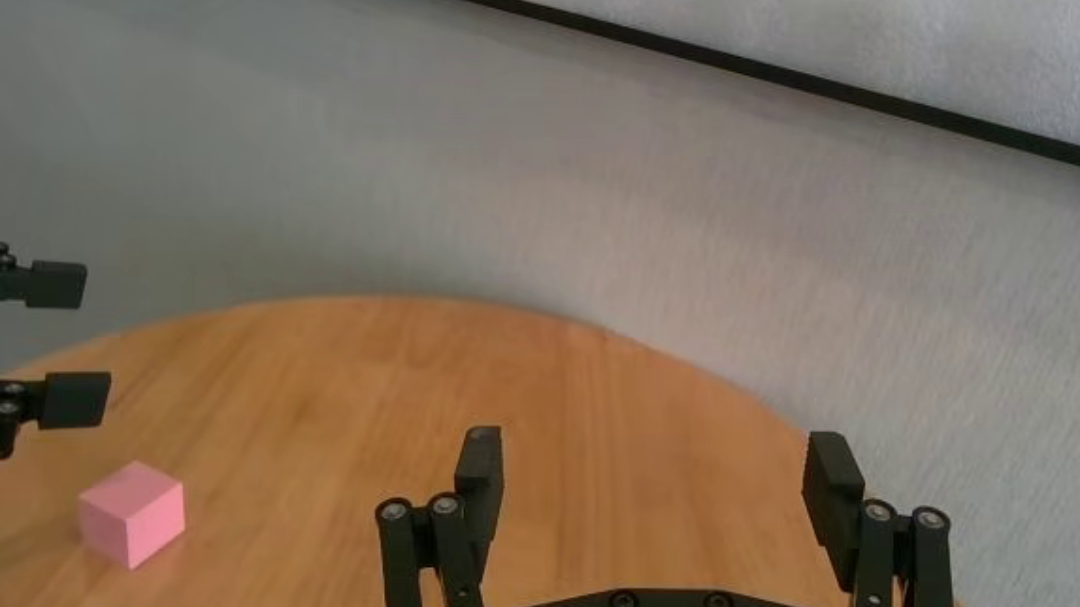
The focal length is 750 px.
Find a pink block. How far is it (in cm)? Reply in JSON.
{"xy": [130, 511], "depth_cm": 33.2}
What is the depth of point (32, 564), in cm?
33.4
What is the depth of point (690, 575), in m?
0.403
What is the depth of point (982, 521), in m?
0.538
